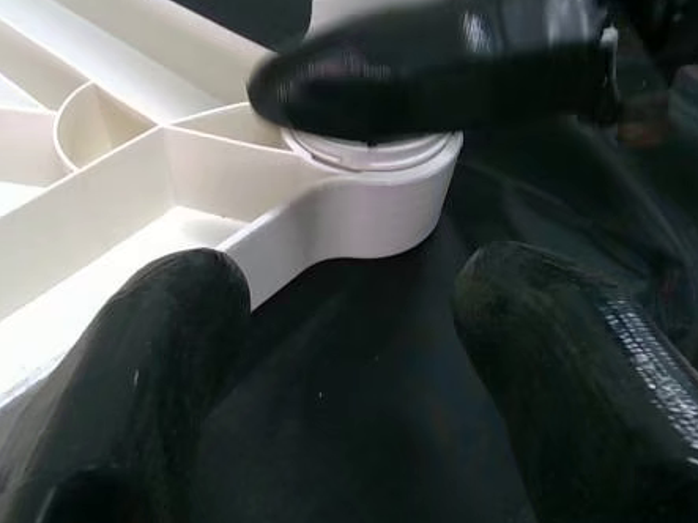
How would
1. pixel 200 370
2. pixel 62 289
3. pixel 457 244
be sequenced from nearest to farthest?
pixel 200 370
pixel 62 289
pixel 457 244

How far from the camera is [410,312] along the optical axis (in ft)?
0.606

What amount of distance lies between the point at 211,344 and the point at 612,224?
0.179 metres

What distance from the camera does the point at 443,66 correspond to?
11.8 cm

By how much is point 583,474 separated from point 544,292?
0.021 meters

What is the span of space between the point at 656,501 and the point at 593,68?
8.8cm

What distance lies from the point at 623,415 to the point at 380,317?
0.121 meters

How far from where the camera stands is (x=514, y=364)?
0.081m

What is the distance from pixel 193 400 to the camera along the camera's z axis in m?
0.074

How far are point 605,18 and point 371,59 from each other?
4.5 centimetres

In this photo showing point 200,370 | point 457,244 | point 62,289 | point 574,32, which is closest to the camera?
point 200,370

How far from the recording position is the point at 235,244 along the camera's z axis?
0.145 metres

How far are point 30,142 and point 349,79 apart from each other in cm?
10.5

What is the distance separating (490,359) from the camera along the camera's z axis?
88 millimetres

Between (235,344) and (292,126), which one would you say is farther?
(292,126)

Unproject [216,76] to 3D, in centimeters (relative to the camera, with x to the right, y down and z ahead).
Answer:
(-4.5, -6.3, 21.2)

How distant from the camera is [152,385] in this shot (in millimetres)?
64

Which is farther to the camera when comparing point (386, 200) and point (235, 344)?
point (386, 200)

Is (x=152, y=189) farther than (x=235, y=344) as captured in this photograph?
Yes

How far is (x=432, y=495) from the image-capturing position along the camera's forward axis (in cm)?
15.1

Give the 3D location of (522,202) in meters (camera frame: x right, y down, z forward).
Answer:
(0.059, -0.020, 0.224)

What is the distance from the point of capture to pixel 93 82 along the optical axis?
0.559 feet

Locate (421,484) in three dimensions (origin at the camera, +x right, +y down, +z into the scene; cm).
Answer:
(1.7, 5.2, 15.2)
